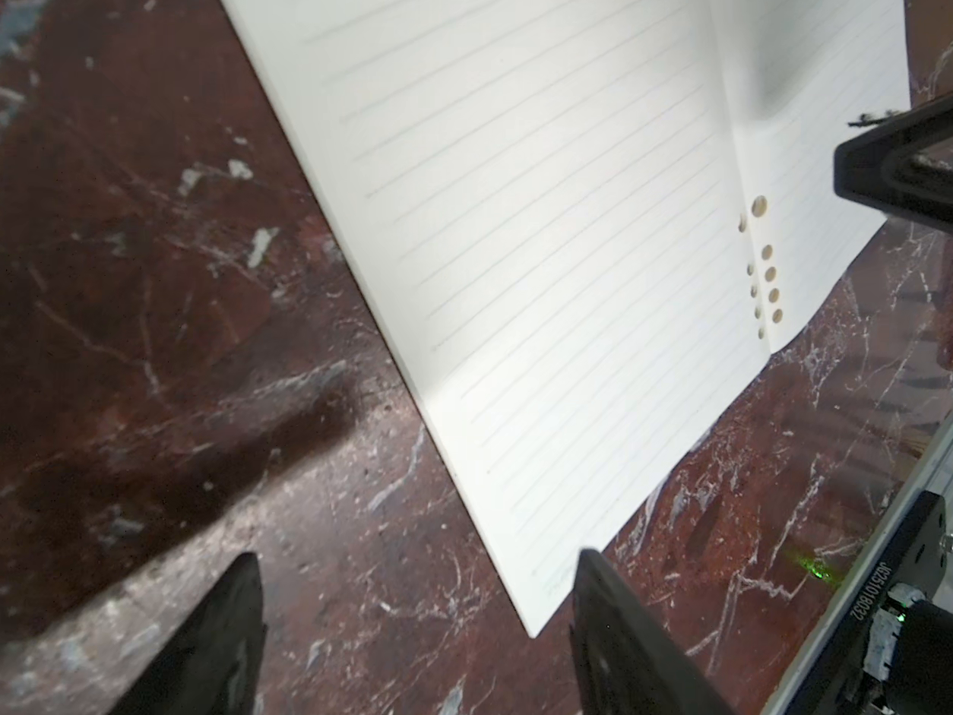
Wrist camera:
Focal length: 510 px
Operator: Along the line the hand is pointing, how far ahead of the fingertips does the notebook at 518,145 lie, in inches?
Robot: Something like 3.1 in.
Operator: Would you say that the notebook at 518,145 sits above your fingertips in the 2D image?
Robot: Yes.
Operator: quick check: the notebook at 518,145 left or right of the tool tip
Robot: Right, that's it.
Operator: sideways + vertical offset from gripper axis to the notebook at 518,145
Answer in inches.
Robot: Move 1.1 in to the right and 2.2 in up.
